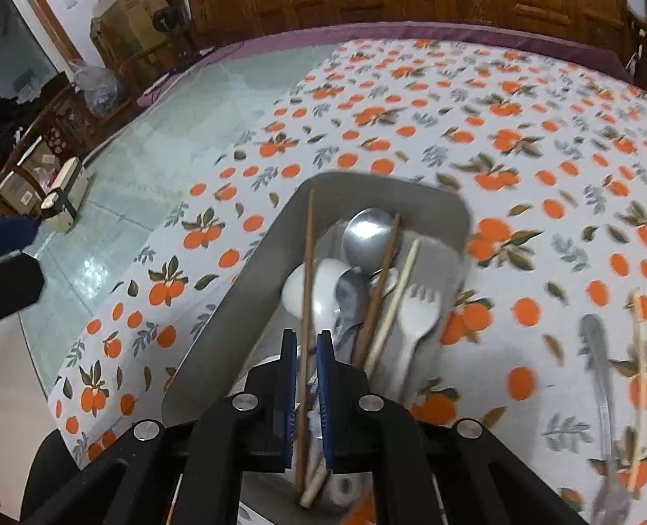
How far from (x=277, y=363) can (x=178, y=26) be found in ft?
6.49

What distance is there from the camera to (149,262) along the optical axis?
31.1cm

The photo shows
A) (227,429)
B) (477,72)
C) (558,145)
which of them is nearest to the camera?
(227,429)

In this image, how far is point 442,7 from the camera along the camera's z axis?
2.643 feet

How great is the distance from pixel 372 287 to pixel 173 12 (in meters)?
1.86

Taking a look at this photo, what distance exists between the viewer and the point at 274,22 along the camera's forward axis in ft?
3.88

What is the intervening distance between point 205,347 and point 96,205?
0.47m

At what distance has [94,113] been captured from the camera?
127.3 cm

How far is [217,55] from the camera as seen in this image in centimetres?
127.6

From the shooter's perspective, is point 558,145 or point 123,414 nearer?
point 123,414

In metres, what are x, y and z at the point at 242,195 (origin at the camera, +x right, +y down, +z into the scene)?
(-0.086, -0.072, 0.327)

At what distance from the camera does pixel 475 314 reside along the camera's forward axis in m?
0.19

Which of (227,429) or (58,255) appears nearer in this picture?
(227,429)

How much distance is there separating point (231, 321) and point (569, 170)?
32.8cm

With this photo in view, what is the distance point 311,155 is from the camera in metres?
0.33

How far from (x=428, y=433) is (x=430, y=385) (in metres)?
0.11

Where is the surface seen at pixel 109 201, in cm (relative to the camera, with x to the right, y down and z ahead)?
(-36.9, -10.7, 45.1)

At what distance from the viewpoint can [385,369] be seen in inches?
7.34

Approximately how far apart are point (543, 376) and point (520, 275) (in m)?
0.07

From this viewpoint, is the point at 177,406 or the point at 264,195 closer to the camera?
the point at 177,406

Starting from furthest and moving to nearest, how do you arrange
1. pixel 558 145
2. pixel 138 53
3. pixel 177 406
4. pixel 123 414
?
pixel 138 53 → pixel 558 145 → pixel 123 414 → pixel 177 406

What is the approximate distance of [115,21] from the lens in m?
1.11

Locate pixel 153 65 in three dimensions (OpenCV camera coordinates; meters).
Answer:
(-0.912, -1.089, 1.303)
